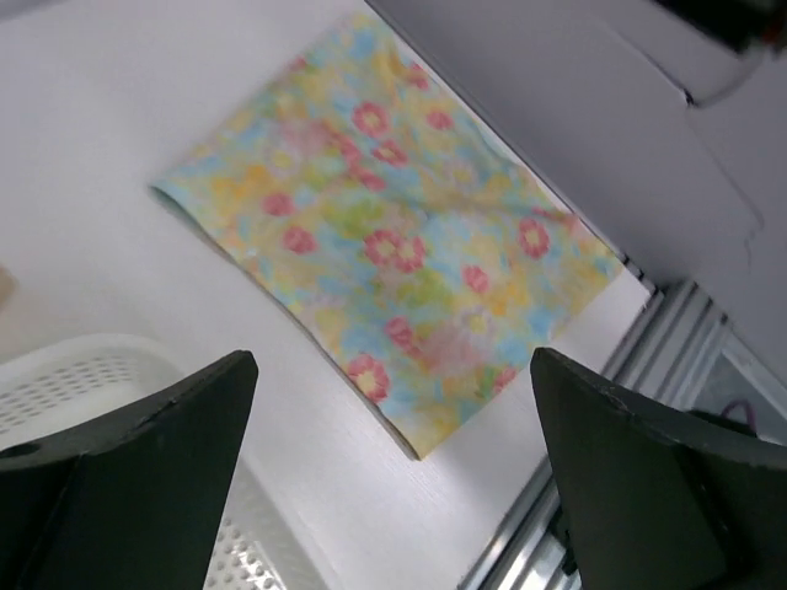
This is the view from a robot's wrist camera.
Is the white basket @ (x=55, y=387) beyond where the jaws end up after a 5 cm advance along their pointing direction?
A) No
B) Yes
B)
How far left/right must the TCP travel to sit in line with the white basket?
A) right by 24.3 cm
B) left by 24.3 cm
B)
